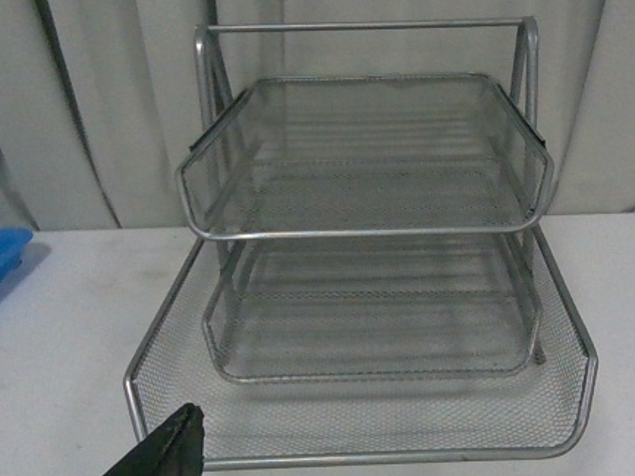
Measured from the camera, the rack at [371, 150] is 707 mm away.
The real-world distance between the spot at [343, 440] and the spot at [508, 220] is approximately 204 mm.
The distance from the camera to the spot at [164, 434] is 89 mm.
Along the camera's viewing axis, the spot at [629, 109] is 646 mm out.
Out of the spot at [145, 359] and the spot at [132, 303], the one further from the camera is the spot at [132, 303].
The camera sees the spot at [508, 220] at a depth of 419 mm.
